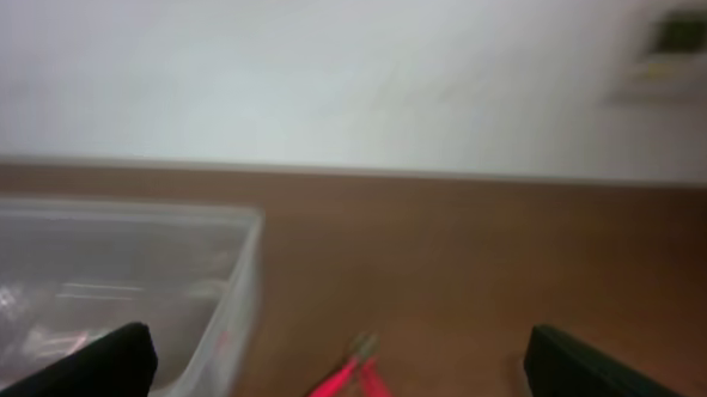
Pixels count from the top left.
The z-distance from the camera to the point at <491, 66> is 589 mm.
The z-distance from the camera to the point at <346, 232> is 509 mm.
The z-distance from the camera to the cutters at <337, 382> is 318 mm.
